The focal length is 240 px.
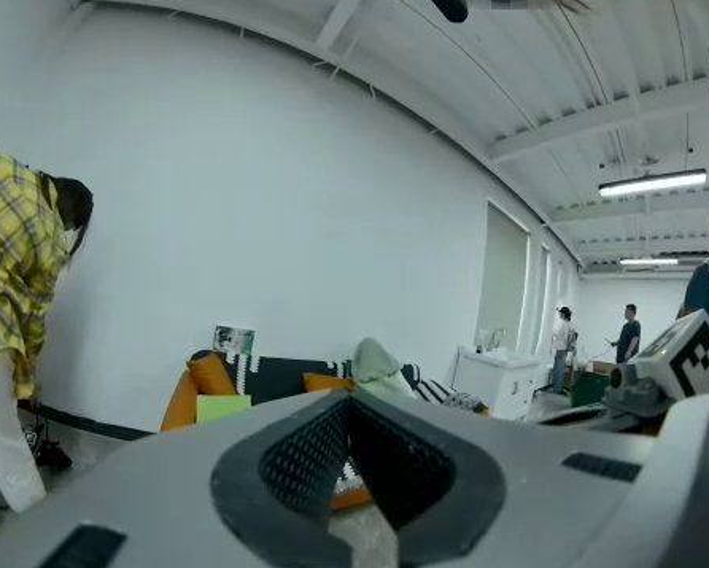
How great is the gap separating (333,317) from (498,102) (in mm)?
2258

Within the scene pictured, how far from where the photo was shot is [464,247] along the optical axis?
2.189m

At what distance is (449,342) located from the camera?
208.3 centimetres

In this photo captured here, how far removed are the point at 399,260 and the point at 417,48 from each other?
162.7cm

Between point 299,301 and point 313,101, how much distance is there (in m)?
1.412

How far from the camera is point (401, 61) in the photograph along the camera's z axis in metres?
1.420

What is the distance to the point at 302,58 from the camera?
136.5 cm

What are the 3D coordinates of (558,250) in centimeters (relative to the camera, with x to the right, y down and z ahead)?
(400.1, -59.7, 386.9)

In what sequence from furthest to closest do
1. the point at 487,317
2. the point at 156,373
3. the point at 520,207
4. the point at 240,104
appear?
the point at 520,207 > the point at 487,317 > the point at 240,104 > the point at 156,373

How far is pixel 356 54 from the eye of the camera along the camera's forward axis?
4.475 feet

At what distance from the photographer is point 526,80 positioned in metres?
1.257

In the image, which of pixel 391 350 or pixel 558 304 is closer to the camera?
pixel 391 350

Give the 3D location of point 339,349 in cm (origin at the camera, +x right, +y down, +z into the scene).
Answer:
(-9.8, 43.0, 155.4)

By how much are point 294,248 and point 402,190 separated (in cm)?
100.7

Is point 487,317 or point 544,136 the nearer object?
point 544,136

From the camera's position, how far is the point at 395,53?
1.355 metres

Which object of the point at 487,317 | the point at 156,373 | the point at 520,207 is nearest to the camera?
the point at 156,373

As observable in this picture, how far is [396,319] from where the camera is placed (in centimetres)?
177.7

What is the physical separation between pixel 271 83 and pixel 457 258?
81.84 inches

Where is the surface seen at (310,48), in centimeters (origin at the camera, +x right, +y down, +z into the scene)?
(-29.8, -163.5, 122.2)

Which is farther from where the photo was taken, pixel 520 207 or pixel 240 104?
pixel 520 207

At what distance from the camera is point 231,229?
4.020 feet

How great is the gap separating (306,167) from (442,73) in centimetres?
137.5
